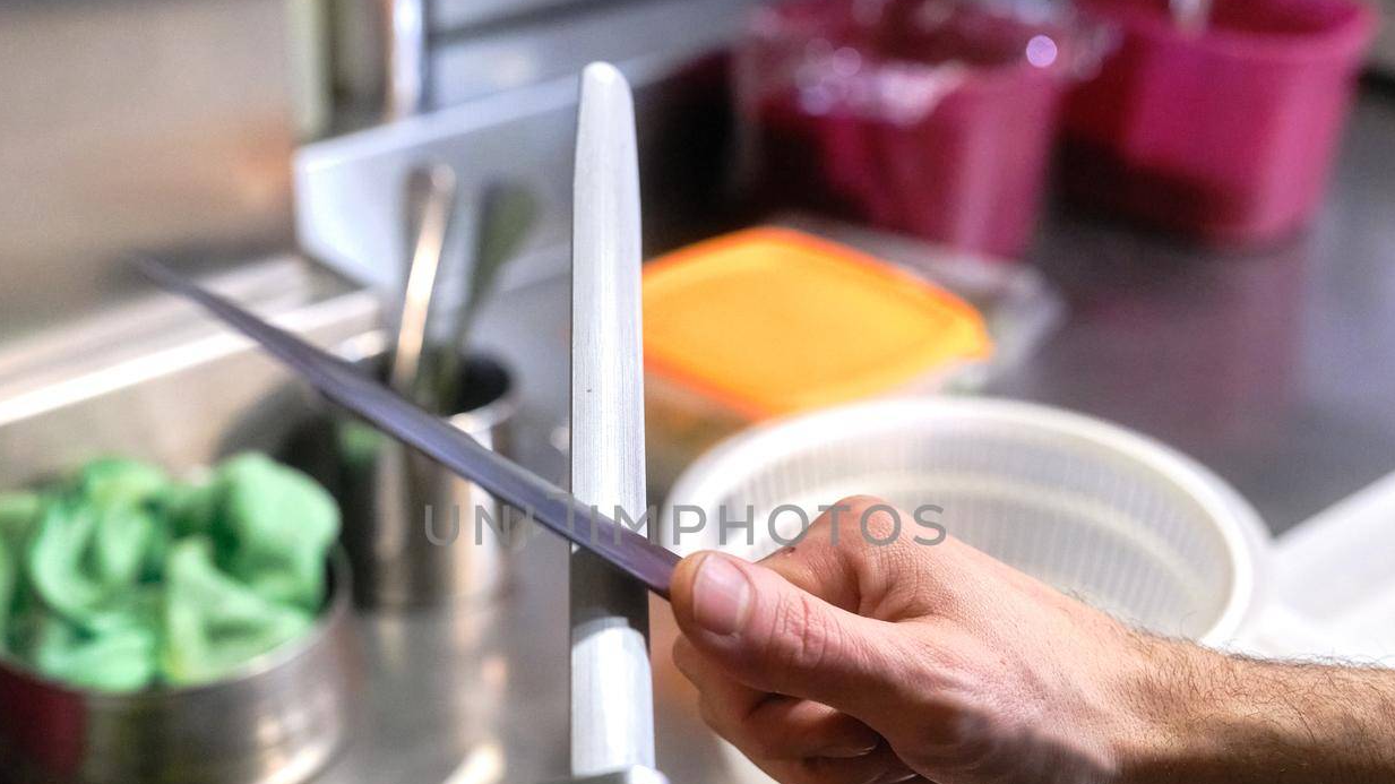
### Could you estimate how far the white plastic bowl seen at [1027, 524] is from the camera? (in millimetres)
About 1039 millimetres.

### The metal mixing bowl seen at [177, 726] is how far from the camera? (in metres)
About 0.89 metres.

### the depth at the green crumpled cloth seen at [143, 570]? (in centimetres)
About 94 centimetres.

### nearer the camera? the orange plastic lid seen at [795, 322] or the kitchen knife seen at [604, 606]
The kitchen knife.

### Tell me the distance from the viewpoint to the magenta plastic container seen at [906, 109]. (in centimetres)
About 123 centimetres.

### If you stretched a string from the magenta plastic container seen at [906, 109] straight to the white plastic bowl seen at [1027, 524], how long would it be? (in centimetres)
About 27 centimetres.

